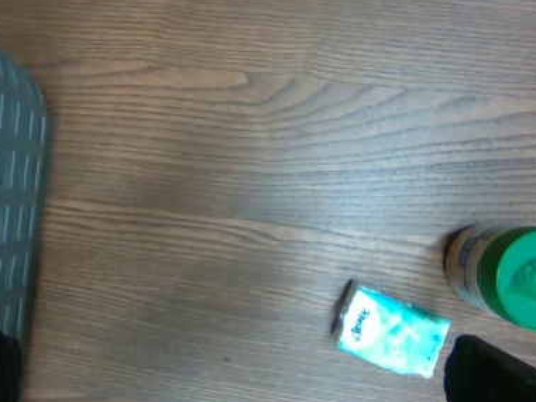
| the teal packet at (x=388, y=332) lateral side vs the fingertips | right |
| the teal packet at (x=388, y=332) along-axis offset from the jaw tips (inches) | 7.5 |
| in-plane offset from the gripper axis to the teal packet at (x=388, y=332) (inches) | right 4.7, down 6.8 |
